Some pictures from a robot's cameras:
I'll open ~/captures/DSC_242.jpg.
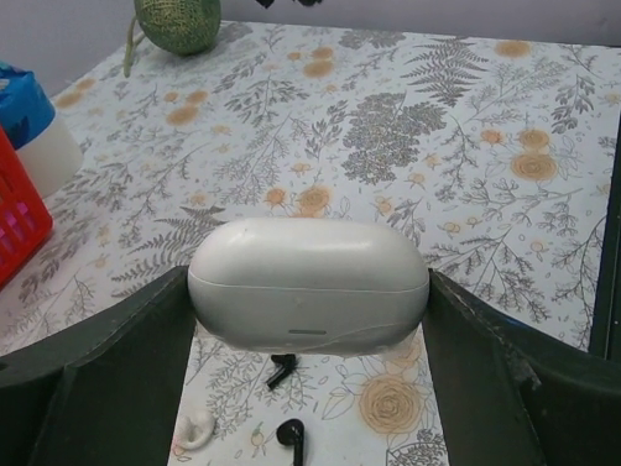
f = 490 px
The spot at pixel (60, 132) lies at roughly 530 mm from the camera.
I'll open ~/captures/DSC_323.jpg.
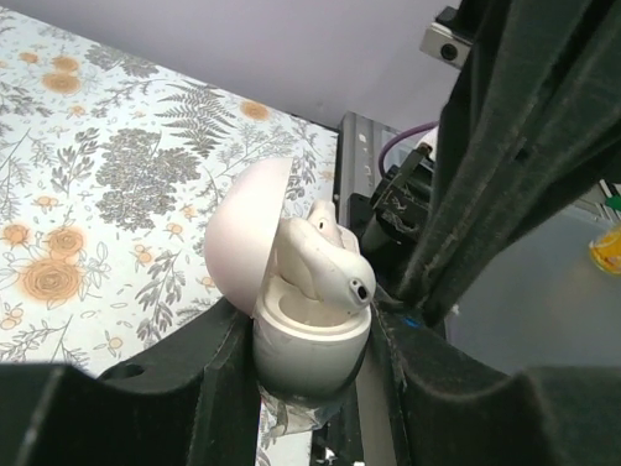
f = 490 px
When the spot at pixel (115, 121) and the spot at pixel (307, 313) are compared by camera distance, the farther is the spot at pixel (115, 121).
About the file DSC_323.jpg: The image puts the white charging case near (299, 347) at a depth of 91 mm.
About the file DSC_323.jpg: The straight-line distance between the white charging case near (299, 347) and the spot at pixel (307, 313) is 9 mm.
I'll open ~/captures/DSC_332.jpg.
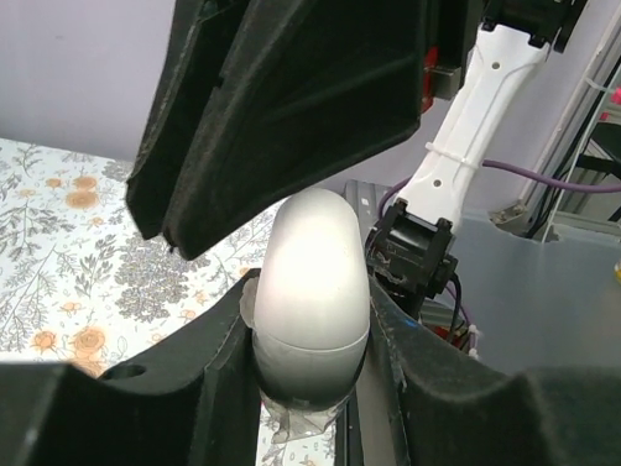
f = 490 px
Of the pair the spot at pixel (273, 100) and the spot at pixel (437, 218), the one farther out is the spot at pixel (437, 218).
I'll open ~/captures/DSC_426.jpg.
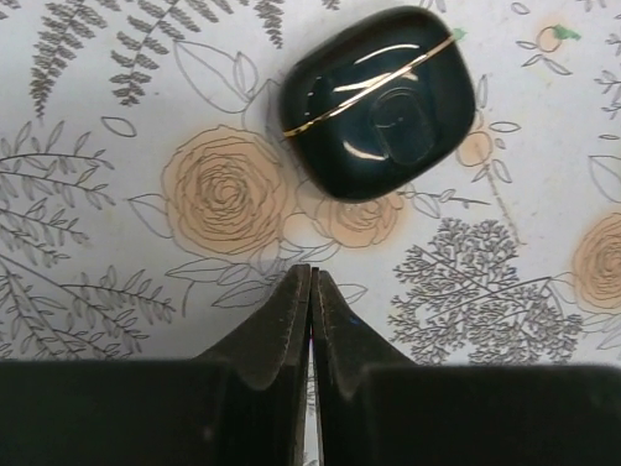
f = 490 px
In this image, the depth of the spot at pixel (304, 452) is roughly 178 mm.
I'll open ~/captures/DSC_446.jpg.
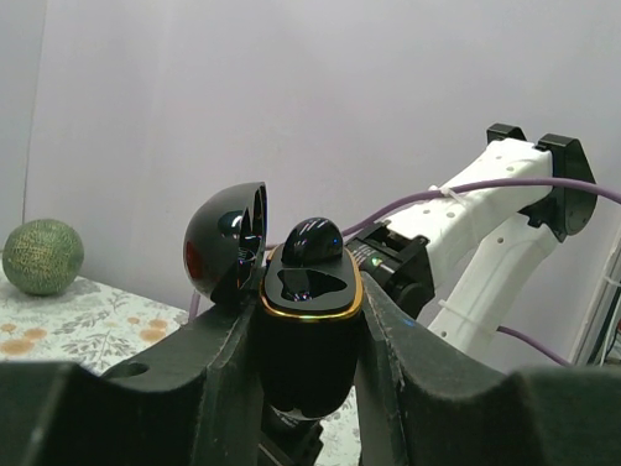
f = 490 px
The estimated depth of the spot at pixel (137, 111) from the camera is 855 mm.
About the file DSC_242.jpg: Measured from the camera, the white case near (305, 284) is 124 mm away.
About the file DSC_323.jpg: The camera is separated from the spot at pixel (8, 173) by 448 mm.
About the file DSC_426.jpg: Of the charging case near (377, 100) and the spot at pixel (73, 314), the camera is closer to the charging case near (377, 100).
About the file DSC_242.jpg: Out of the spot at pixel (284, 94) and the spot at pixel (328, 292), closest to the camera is the spot at pixel (328, 292).
